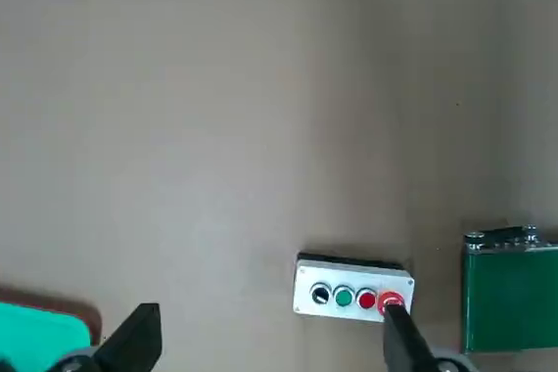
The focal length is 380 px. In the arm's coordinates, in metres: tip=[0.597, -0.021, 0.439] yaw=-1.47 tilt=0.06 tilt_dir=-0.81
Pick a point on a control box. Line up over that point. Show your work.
Control box: at (352, 294)
Where the gripper would land: (282, 193)
Gap right in the picture ≈ 0.100 m
Gap up in the picture ≈ -0.136 m
Picture right, in the arm's axes = (cos(yaw), sin(yaw)) = (cos(-1.47), sin(-1.47)) = (0.101, -0.995)
Picture up, in the arm's axes = (-sin(yaw), cos(yaw)) = (0.995, 0.101)
Move = gap right * picture right + gap up * picture up = 0.100 * (0.101, -0.995) + (-0.136) * (0.995, 0.101) = (-0.125, -0.113) m
New position = tip + move = (0.597, -0.021) + (-0.125, -0.113) = (0.472, -0.134) m
Length of the move = sqrt((-0.125)^2 + (-0.113)^2) = 0.169 m
Lined up already (within 0.02 m)? 0.169 >= 0.02, so no
